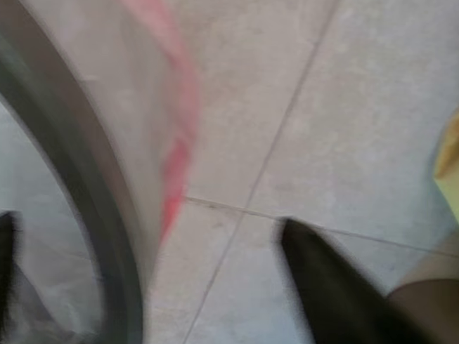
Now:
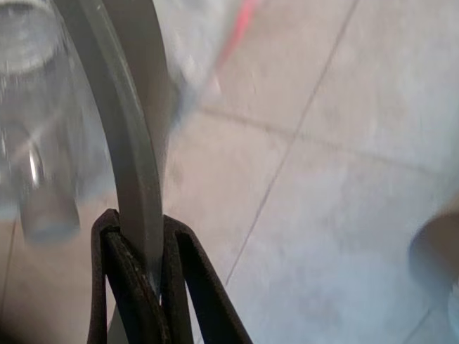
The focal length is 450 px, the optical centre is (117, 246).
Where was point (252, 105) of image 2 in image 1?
[193, 182]
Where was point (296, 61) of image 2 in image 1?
[242, 132]
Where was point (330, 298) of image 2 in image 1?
out of view
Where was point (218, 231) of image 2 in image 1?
[161, 316]
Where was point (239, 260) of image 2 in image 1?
out of view
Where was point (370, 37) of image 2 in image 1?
[326, 104]
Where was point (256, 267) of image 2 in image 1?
out of view
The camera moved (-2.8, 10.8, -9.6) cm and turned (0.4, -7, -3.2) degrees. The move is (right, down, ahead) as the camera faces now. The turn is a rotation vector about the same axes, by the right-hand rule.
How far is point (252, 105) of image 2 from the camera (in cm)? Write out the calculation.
Match in image 1: (193, 182)
Lens distortion: small
With the camera's turn undone = (193, 182) rotated by (-0.4, 7, 3.2) degrees = (254, 189)
Parallax in y = 189 − 105 = 84 px
Pixels from centre = 189 − 246 = -57 px
Depth = (focal length × move down − pixels from centre × move ahead) ÷ parallax = (450 × 10.8 − (-57) × (-9.6)) ÷ 84 = (4860 − 547.2) ÷ 84 = 4312.8 ÷ 84 = 51.3 cm
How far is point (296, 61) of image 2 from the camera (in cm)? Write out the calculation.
Match in image 1: (242, 132)
Lens distortion: small
With the camera's turn undone = (242, 132) rotated by (-0.4, 7, 3.2) degrees = (310, 139)
Parallax in y = 139 − 61 = 78 px
Pixels from centre = 139 − 246 = -107 px
Depth = (focal length × move down − pixels from centre × move ahead) ÷ parallax = (450 × 10.8 − (-107) × (-9.6)) ÷ 78 = (4860 − 1027.2) ÷ 78 = 3832.8 ÷ 78 = 49.1 cm
